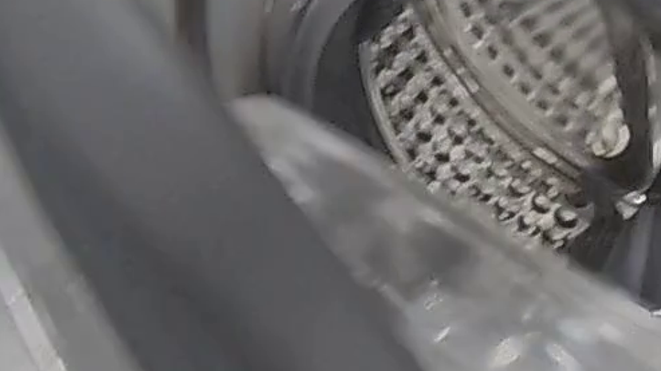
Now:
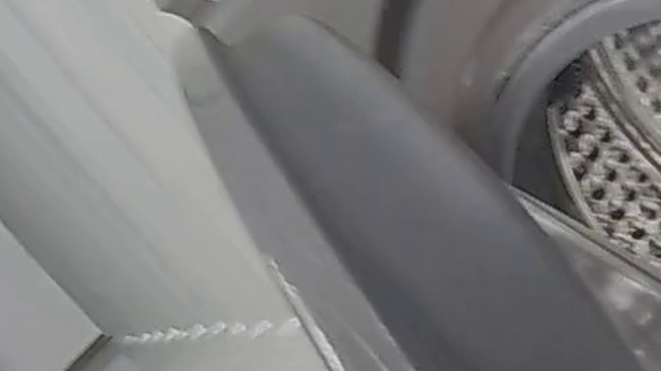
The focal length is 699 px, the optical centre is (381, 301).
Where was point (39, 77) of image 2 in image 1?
out of view
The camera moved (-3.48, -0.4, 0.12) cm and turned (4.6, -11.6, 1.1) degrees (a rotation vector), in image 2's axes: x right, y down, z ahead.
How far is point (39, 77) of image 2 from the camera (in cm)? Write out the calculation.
Same point in image 1: out of view, so can't triangulate
Estimated depth ≈ 195.4 cm
